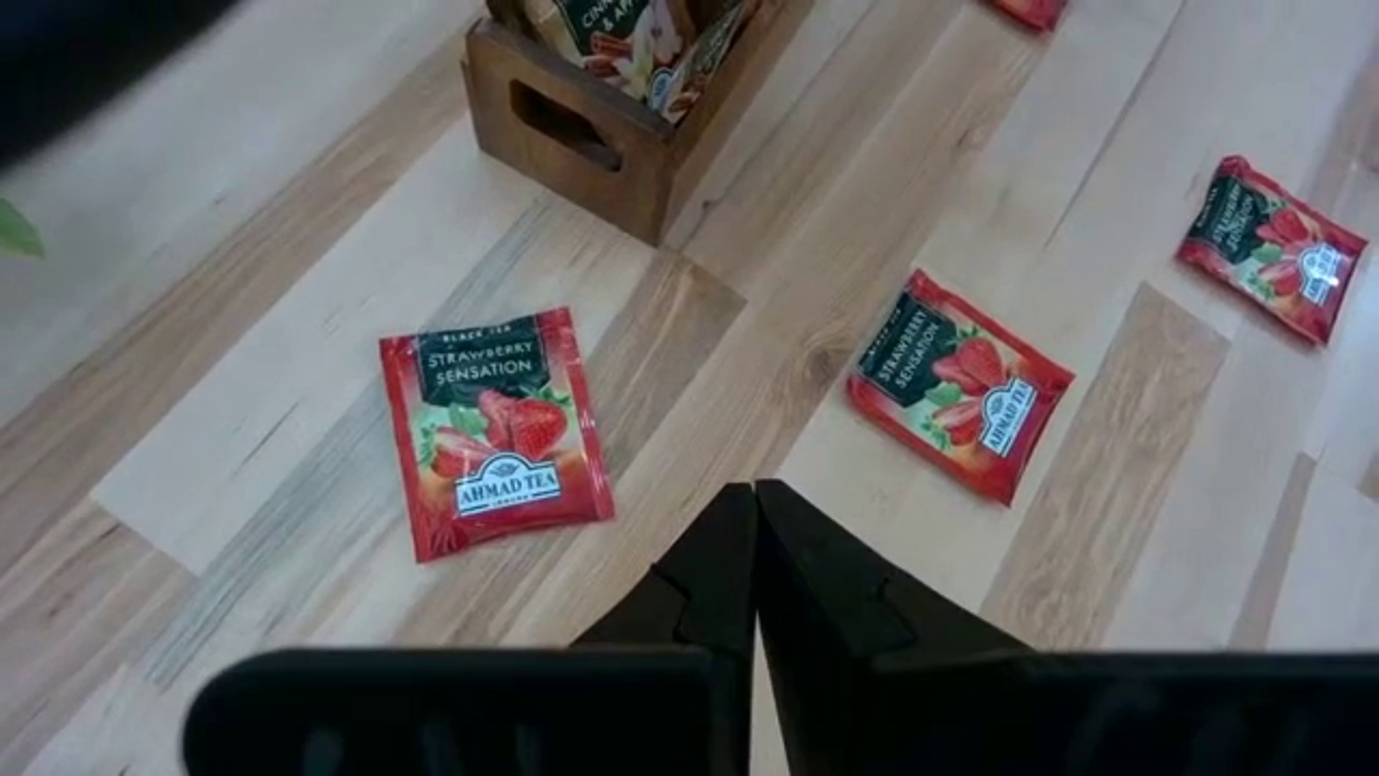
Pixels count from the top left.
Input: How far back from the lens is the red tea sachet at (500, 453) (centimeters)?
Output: 23.1
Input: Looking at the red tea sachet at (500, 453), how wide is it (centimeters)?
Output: 6.3
